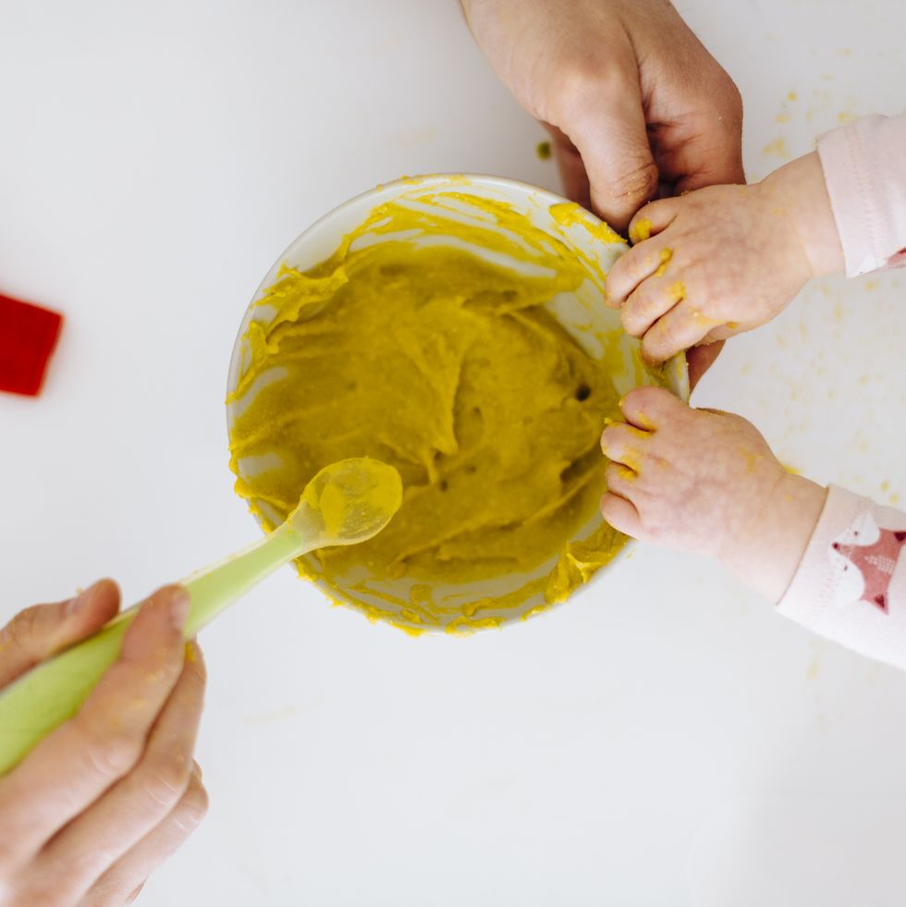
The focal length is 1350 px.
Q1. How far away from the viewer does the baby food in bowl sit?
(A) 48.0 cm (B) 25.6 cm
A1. (A) 48.0 cm

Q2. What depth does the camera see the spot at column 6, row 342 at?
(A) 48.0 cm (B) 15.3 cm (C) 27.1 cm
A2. (A) 48.0 cm

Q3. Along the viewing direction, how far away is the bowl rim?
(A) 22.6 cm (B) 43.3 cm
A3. (B) 43.3 cm

